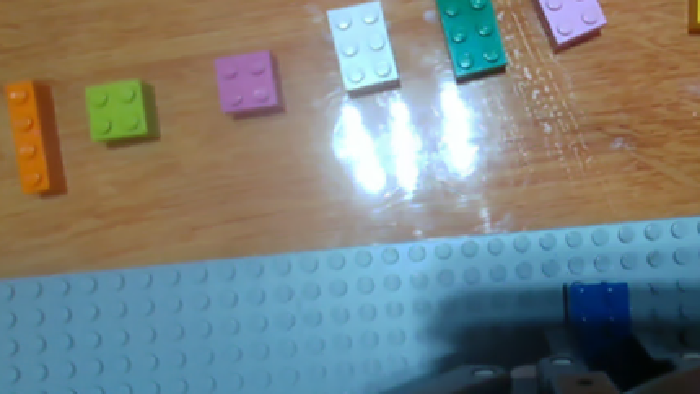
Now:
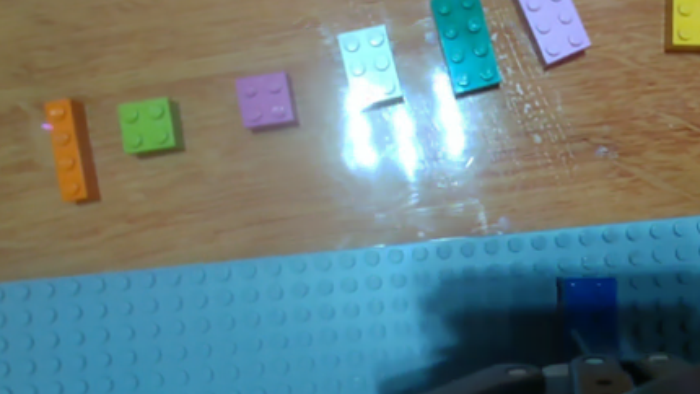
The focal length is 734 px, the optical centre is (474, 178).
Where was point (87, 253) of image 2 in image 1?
[50, 250]
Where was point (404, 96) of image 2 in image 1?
[401, 80]
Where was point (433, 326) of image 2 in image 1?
[431, 333]
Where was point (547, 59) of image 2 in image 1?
[558, 39]
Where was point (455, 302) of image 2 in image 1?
[454, 306]
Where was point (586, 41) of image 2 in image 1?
[602, 19]
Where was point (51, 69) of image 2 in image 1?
[15, 49]
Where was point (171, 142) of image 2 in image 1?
[143, 128]
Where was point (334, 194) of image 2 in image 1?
[323, 188]
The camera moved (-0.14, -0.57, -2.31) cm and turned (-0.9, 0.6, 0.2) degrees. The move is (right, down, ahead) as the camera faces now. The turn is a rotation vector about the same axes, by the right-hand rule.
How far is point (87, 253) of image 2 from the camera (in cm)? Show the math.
Same point in image 1: (50, 250)
Lens distortion: small
With the camera's turn undone = (50, 250) rotated by (0.9, -0.6, -0.2) degrees = (41, 240)
Parallax in x = 41 − 87 = -46 px
Pixels from centre = 41 − 474 = -433 px
Depth = (focal length × move right − pixels from centre × move ahead) ÷ parallax = (734 × (-0.14) − (-433) × (-2.31)) ÷ (-46) = (-102.76 − 1000.23) ÷ (-46) = -1102.99 ÷ (-46) = 24.0 cm
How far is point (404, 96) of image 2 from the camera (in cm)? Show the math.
Same point in image 1: (401, 80)
Lens distortion: small
With the camera's turn undone = (401, 80) rotated by (0.9, -0.6, -0.2) degrees = (393, 68)
Parallax in y = 68 − 96 = -28 px
Pixels from centre = 68 − 178 = -110 px
Depth = (focal length × move down − pixels from centre × move ahead) ÷ parallax = (734 × (-0.57) − (-110) × (-2.31)) ÷ (-28) = (-418.38 − 254.1) ÷ (-28) = -672.48 ÷ (-28) = 24.0 cm
